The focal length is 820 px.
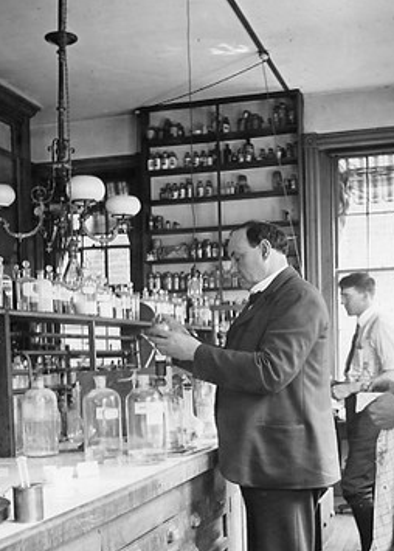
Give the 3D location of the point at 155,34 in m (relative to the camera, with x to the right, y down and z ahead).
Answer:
(-0.28, -1.63, 5.63)

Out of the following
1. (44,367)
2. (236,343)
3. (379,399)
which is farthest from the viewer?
(44,367)

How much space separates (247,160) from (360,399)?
4.69 metres

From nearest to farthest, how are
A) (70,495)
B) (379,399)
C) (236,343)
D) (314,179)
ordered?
1. (70,495)
2. (379,399)
3. (236,343)
4. (314,179)

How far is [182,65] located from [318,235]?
1836 millimetres

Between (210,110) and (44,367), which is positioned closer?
(44,367)

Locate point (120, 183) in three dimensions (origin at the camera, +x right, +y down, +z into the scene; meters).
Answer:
(-0.72, -0.85, 7.68)

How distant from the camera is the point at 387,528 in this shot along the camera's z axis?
2442 millimetres

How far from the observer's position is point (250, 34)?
5697 mm

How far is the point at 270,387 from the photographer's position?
100 inches

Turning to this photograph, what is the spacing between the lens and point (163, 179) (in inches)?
296

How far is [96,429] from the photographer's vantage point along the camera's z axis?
9.68 feet

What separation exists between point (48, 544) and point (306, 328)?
126 centimetres

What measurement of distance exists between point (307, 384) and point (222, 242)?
4.70 m

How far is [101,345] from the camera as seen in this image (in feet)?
23.7

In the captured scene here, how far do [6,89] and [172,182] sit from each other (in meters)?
1.67

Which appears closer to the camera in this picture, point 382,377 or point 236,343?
point 236,343

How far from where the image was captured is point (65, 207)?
3.98 m

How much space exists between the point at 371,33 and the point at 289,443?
388 cm

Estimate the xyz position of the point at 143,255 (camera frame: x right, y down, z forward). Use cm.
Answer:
(-49, -18, 746)

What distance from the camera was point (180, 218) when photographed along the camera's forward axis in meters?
7.52

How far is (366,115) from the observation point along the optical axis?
22.9 feet

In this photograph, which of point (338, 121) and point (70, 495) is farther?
point (338, 121)
